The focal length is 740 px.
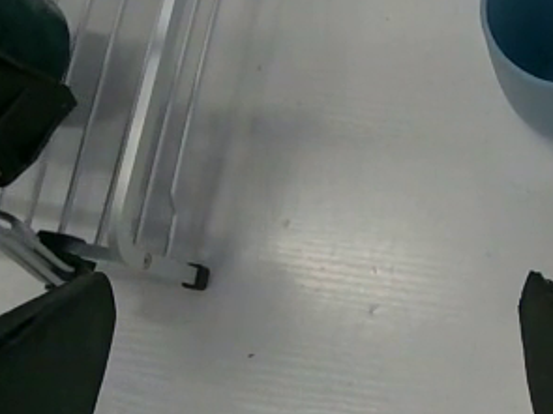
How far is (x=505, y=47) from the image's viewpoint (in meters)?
0.34

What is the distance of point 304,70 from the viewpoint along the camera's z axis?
0.44 m

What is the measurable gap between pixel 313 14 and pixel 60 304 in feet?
1.15

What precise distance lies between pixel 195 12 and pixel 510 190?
0.23 m

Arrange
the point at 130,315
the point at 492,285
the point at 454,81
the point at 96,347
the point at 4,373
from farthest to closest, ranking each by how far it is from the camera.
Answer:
the point at 130,315
the point at 454,81
the point at 492,285
the point at 96,347
the point at 4,373

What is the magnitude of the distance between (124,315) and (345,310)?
0.13 metres

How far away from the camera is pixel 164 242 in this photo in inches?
17.46

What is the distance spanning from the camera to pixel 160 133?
0.45 meters

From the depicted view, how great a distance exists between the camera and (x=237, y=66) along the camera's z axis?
0.46 meters

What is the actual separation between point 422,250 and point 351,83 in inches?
4.24

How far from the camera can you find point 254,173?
0.43 m

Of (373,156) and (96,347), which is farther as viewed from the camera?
(373,156)

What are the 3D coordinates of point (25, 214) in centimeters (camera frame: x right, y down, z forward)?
(-15.8, 0.5, 48.2)

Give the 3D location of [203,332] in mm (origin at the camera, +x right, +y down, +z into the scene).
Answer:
(-41, 71, 423)

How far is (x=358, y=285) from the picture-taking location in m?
0.40

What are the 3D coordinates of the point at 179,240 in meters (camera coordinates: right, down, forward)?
(-0.057, 0.020, 0.441)

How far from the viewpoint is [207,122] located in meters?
0.45

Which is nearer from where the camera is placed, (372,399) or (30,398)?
(30,398)

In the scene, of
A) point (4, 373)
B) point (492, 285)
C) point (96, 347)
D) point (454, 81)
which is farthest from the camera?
point (454, 81)

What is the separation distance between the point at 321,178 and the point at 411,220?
0.06 m

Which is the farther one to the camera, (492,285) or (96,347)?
(492,285)

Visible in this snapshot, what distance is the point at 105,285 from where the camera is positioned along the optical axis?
0.15 metres

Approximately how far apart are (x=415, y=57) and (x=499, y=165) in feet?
0.27
